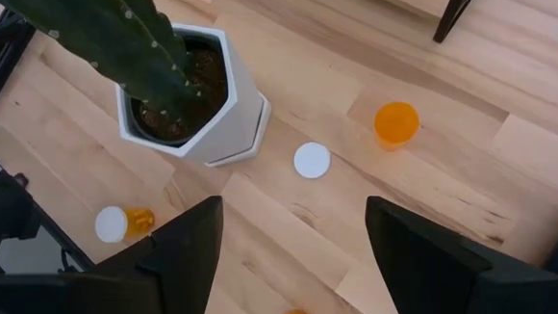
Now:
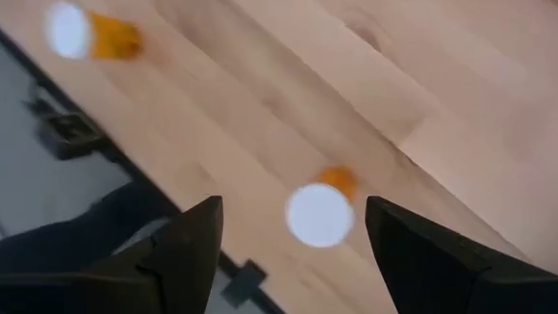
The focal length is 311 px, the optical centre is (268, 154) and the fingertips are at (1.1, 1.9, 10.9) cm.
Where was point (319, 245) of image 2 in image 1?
out of view
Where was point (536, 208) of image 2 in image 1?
out of view
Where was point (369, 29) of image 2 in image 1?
[306, 215]
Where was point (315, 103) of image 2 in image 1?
[278, 263]
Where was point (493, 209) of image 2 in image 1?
out of view
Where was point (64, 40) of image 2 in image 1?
[109, 232]
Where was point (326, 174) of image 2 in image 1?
out of view
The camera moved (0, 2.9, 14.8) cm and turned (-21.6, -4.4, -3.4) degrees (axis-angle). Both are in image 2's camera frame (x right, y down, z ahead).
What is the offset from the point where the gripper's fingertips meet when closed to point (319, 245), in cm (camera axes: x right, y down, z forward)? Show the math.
Match in image 1: out of view, so can't triangulate
Estimated depth ≈ 21.4 cm
Right of the camera = (x - centre x) * depth / focal length = (319 - 268) * 21.4 / 311 = 3.5 cm
Down from the camera = (y - centre y) * depth / focal length = (245 - 154) * 21.4 / 311 = 6.3 cm
Offset = (right, down, depth) - fingertips = (3.5, 6.3, 21.4) - (1.1, 1.9, 10.9) = (2.4, 4.4, 10.5) cm
Between the fingers? no
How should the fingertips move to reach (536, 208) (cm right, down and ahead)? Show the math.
Match in image 1: out of view, so can't triangulate
Estimated depth ≈ 22.1 cm
Right of the camera ≈ 19.3 cm
Down from the camera ≈ 3.9 cm
Offset = (right, down, depth) - fingertips = (19.3, 3.9, 22.1) - (1.1, 1.9, 10.9) = (18.2, 2.0, 11.2) cm
Between the fingers? no
